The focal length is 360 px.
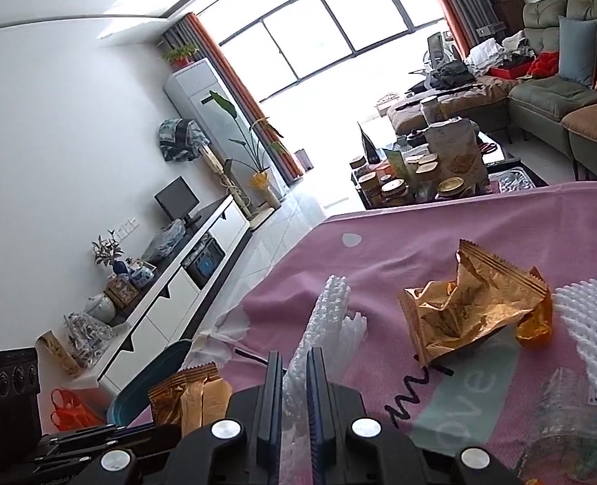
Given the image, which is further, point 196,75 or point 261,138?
point 261,138

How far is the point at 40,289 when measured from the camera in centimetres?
153.1

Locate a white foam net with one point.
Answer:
[326,323]

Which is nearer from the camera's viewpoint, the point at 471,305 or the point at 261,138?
the point at 471,305

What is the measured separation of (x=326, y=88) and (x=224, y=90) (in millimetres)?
1705

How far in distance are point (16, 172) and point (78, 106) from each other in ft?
2.744

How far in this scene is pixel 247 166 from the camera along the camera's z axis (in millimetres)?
3347

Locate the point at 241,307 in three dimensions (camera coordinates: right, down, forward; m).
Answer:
(-0.063, 0.072, 0.388)

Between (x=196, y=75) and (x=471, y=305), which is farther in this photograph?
(x=196, y=75)

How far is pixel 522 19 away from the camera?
2120mm

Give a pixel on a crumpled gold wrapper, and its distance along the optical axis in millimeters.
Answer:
(468, 308), 205 millimeters

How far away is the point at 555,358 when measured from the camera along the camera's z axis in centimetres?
16.2

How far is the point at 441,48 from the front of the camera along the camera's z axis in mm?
2707

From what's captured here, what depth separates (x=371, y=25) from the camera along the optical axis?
388.4 centimetres

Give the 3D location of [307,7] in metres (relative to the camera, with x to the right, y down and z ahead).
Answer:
(0.132, -3.031, 3.819)

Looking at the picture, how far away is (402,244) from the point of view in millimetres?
356

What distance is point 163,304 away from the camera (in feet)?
6.204

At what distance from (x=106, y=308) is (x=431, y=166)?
5.748 ft

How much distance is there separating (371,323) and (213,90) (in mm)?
3375
